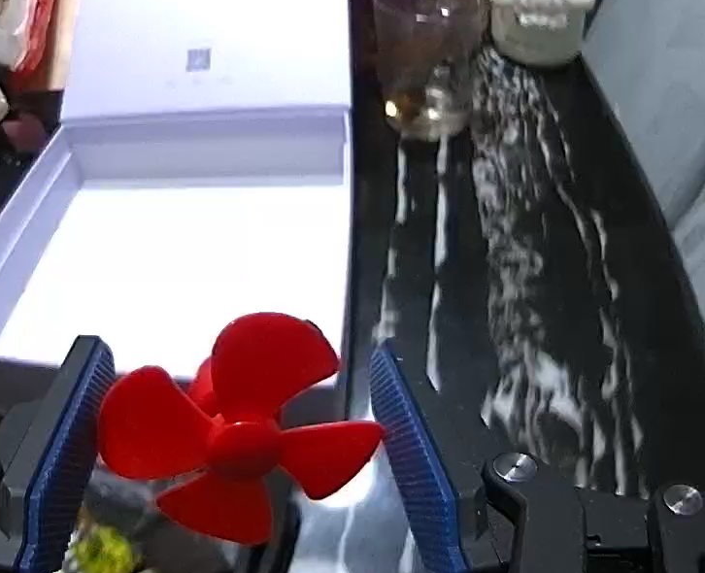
Which is the more faraway one, the red plastic propeller at 247,442 or the spot at 585,413? Don't guess: give "NOT_FOUND" if it isn't shown.
Answer: spot at 585,413
What distance separates the spot at 232,25 from the camera (cm)? Number only.
Answer: 40.7
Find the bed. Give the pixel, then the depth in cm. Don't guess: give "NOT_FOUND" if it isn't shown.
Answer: NOT_FOUND
